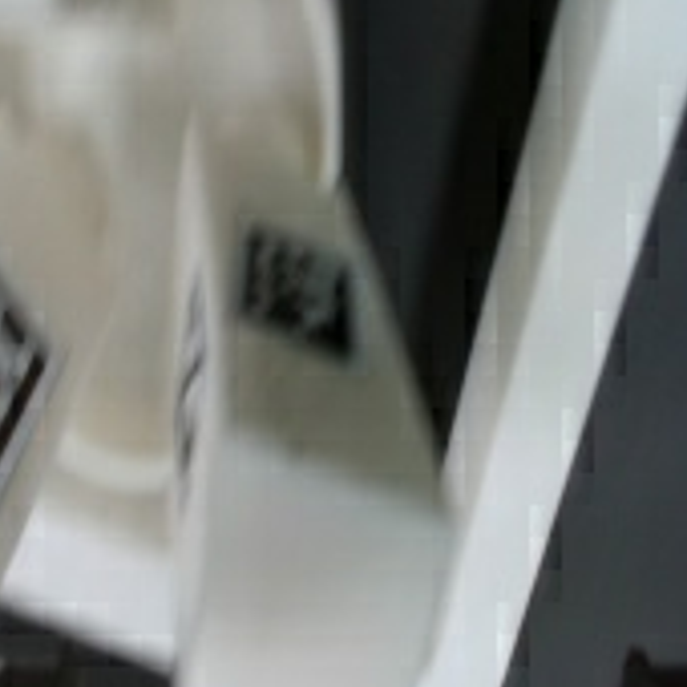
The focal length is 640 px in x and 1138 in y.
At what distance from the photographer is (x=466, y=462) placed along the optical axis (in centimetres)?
17.9

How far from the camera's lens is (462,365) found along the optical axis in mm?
192

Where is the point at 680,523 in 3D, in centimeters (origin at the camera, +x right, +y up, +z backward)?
(10.6, -3.2, -20.8)

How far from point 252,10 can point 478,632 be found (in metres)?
0.11

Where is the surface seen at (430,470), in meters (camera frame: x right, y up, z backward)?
(0.013, -0.011, -0.094)

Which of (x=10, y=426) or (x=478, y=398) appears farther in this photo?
(x=478, y=398)

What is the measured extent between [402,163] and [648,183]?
0.198ft

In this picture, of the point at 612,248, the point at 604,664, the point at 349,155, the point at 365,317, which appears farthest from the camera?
the point at 604,664

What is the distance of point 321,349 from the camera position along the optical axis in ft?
0.34

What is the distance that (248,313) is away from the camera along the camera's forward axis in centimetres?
10.2

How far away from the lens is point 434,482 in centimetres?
9.3

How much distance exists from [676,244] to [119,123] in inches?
6.01

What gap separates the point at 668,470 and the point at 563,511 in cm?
3.2

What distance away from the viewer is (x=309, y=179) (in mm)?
138

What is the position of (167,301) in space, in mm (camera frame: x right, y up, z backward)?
(-49, 7, -175)

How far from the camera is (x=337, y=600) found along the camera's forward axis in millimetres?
92

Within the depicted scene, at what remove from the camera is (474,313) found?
0.615 ft

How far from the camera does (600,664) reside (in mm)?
222

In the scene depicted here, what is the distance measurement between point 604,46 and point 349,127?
0.06m

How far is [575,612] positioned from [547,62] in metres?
0.11

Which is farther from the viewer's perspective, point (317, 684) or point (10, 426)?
point (10, 426)

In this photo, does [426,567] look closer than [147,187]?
Yes

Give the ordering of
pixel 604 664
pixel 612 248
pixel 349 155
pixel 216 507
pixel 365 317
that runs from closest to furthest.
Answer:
pixel 216 507
pixel 365 317
pixel 612 248
pixel 349 155
pixel 604 664
